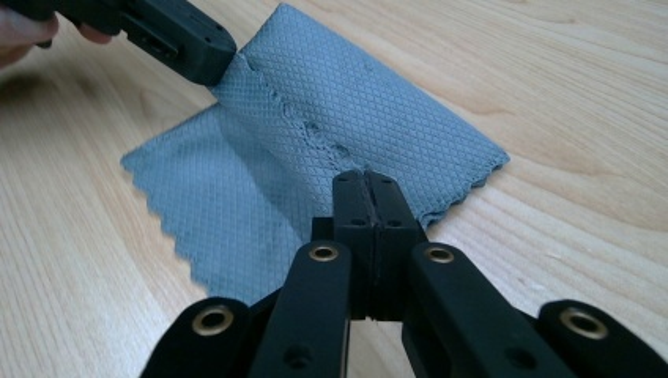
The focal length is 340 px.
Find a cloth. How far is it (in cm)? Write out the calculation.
Location: (315, 115)
Opposite edges: (193, 278), (400, 77)
Size in pixels = sqrt((400 - 193)**2 + (278 - 77)**2) = 289 px
Real size ~ 12.0 cm
Depth = focal length * real size / size in pixels = 340 * 12.0 / 289 = 14.1 cm
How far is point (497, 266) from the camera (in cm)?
12.7
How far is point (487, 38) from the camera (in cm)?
20.5
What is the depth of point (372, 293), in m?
0.077
